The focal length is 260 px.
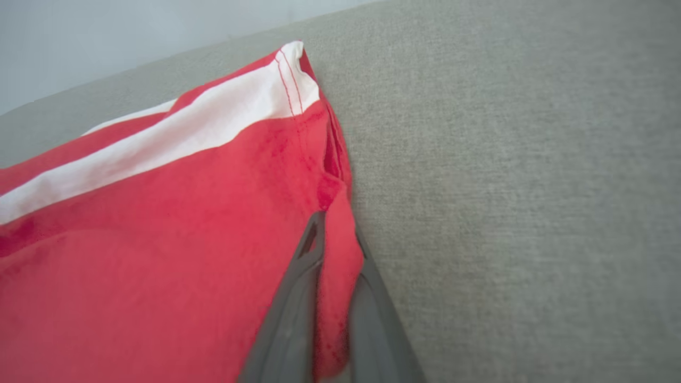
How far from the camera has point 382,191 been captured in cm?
11.3

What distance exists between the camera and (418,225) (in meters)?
0.102

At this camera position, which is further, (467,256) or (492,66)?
(492,66)

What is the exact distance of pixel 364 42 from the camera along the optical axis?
0.167 meters

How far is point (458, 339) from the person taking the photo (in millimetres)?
84

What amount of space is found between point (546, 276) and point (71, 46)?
672mm

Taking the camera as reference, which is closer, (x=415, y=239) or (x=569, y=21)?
(x=415, y=239)

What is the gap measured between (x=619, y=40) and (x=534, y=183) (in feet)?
0.301

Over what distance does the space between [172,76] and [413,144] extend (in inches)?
10.09

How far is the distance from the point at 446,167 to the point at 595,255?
0.189 feet

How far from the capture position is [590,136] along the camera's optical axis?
0.320ft

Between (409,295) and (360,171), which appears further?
(360,171)

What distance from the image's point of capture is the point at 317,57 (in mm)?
176

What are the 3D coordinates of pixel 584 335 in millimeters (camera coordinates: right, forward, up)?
(73, 75, -37)

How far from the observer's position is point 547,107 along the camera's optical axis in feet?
0.355

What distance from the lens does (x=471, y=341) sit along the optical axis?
83 millimetres

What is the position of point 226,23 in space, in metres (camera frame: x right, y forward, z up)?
(-0.164, 0.365, 0.268)
